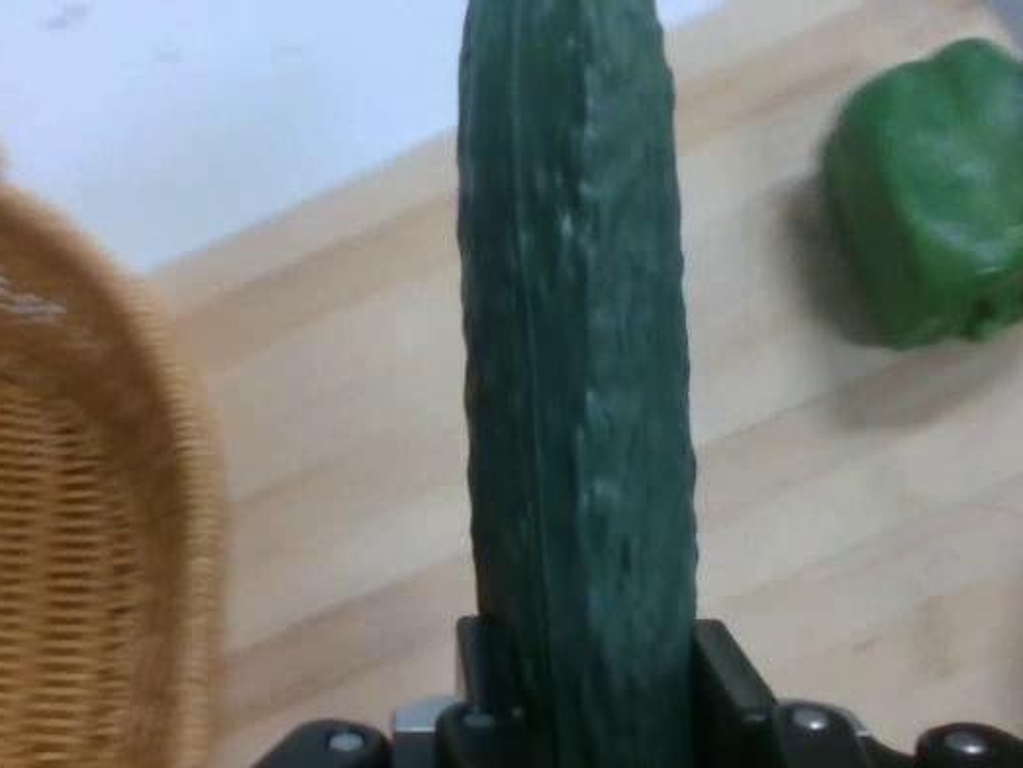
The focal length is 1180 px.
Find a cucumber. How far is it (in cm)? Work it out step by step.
Pixel: (567, 220)
Edges: (471, 437), (688, 427)
Apparent size = sqrt((688 - 471)**2 + (437 - 427)**2) = 217 px
Physical size ~ 2.9 cm
Distance = focal length * physical size / apparent size = 1180 * 2.9 / 217 = 15.8 cm
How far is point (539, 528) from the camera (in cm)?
15.5
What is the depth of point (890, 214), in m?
0.34
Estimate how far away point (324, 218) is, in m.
0.42
